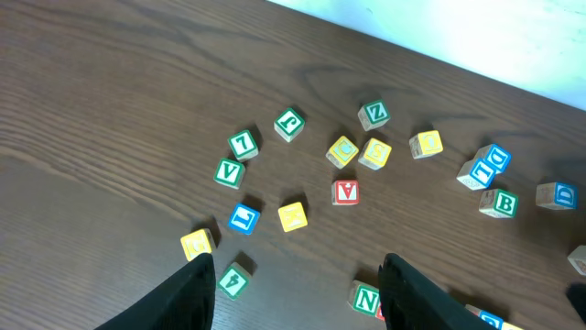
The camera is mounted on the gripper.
Were the blue cube at (244, 215) and the yellow-edged cube at (373, 157) swapped, would the camera then see the yellow-edged cube at (373, 157) to the left or right of the blue cube at (244, 215)? left
To move the view from the yellow-edged cube at (373, 157) over to the blue cube at (244, 215), should the camera pan left or right? left
Reading the picture as a north-up map, is the yellow-edged cube at (373, 157) further south than the yellow-topped cube at (291, 214)? no
